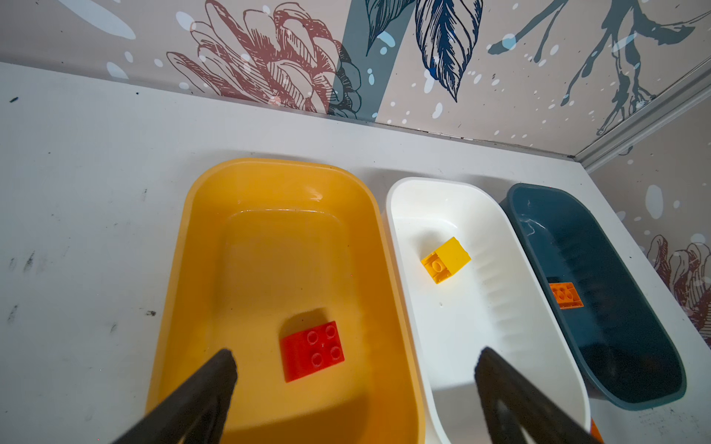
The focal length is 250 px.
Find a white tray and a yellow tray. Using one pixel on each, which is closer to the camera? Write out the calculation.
White tray: at (487, 307), depth ≈ 30.2 cm
Yellow tray: at (282, 264), depth ≈ 25.1 cm
Comparison: 25.1 < 30.2
Closer to the camera: yellow tray
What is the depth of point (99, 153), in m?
0.251
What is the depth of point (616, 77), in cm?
45.8
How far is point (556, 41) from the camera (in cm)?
39.1
